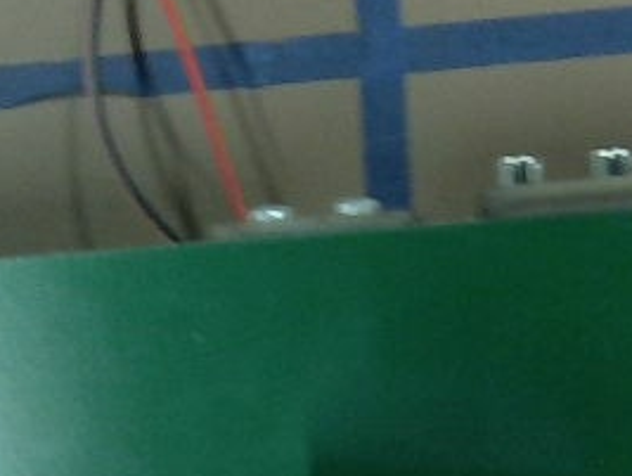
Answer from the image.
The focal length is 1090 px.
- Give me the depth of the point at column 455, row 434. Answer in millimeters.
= 174
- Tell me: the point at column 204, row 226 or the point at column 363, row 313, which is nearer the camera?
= point at column 363, row 313
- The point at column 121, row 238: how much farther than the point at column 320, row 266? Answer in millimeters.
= 76
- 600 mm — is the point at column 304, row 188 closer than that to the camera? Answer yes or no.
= Yes.
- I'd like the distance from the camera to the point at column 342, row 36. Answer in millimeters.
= 246
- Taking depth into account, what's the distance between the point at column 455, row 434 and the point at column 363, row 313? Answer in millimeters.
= 24
